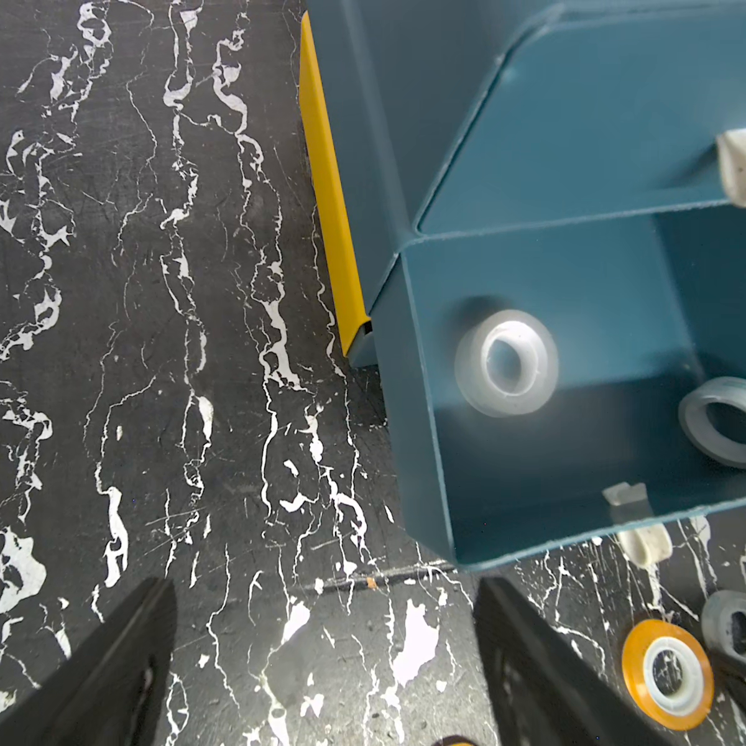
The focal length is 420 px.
> The orange tape roll at <679, 710>, the stored roll at <737, 392>: which is nearer to the fingertips?
stored roll
